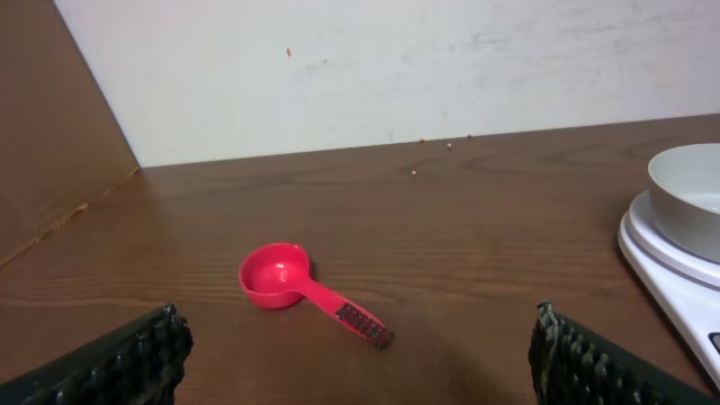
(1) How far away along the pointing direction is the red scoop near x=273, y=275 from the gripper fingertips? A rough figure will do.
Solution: 22 cm more.
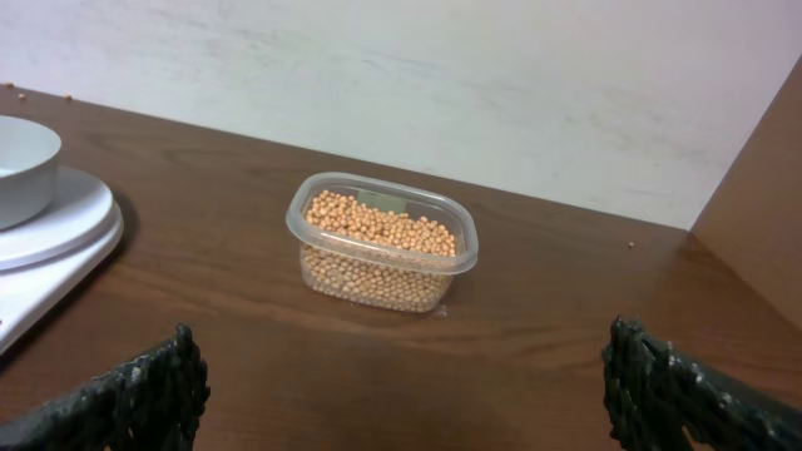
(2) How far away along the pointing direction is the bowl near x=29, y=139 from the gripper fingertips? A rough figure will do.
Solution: 23 cm more.
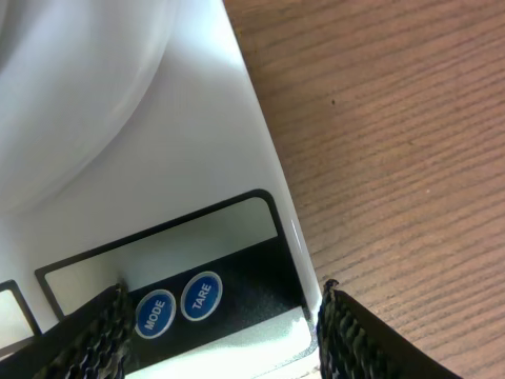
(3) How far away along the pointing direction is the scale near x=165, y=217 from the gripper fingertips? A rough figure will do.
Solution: 1 cm more.
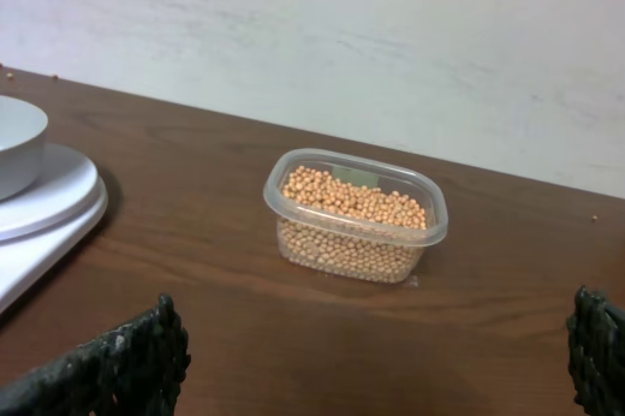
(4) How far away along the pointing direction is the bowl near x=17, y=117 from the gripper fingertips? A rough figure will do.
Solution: 23 cm more.
